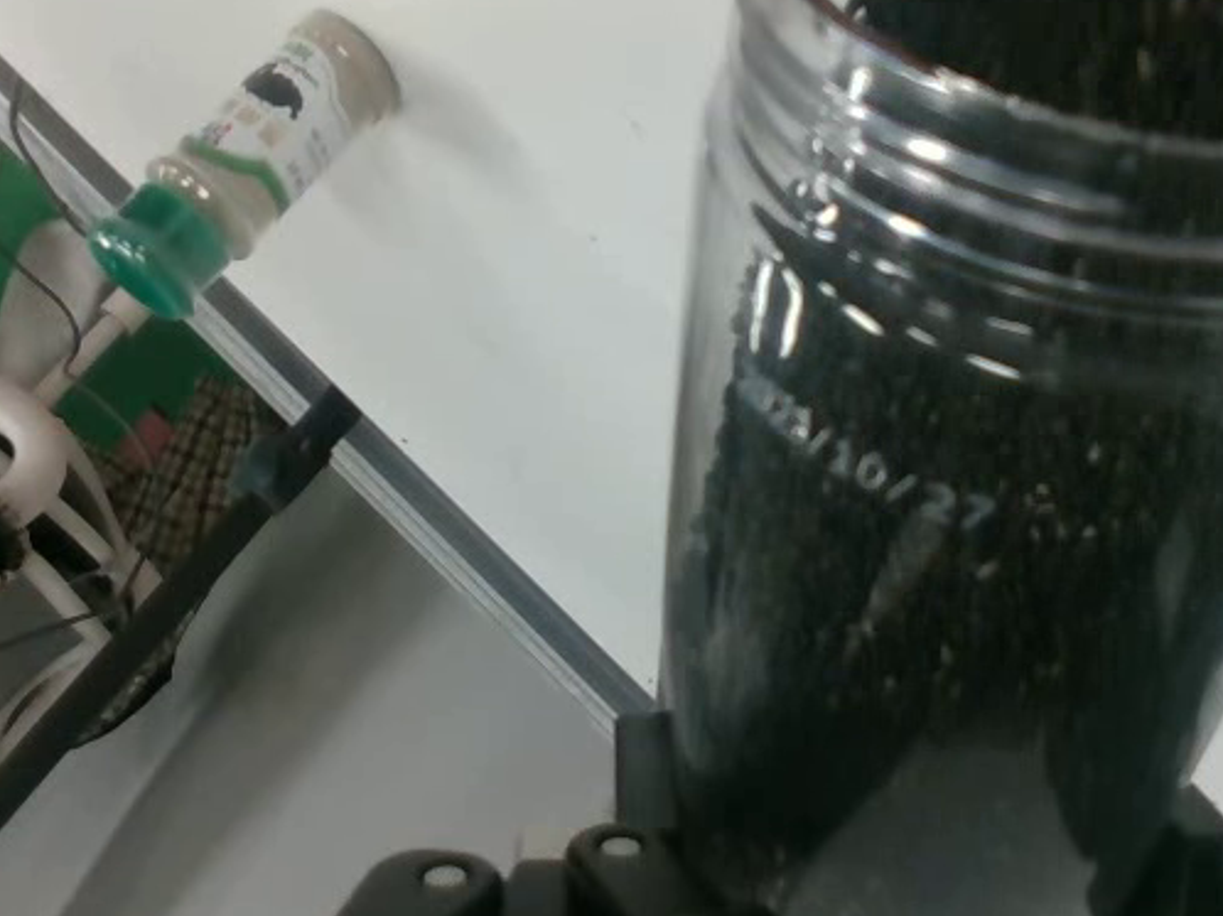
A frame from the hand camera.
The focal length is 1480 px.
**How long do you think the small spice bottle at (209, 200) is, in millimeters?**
108 mm

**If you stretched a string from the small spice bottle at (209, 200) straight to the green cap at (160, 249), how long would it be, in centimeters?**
2.2 cm

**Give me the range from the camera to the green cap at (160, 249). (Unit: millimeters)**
429 mm

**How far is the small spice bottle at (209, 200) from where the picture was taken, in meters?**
0.438 m

